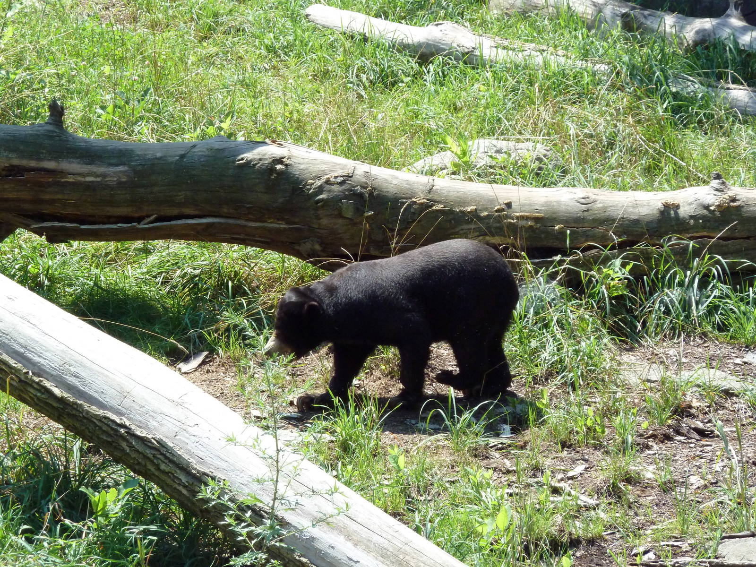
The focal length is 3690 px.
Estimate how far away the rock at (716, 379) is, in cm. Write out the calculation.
Endpoints: (683, 371), (749, 390)
True size ≈ 31.6 cm
Size in the image = √((749 - 683)² + (390 - 371)²) = 69 px
Distance from the camera = focal length × true size / size in the image = 3690 × 31.6 / 69 = 1689.9 cm
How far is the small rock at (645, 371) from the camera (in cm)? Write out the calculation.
Endpoints: (621, 365), (664, 375)
True size ≈ 20.6 cm
Size in the image = √((664 - 621)² + (375 - 365)²) = 44 px
Distance from the camera = focal length × true size / size in the image = 3690 × 20.6 / 44 = 1727.6 cm
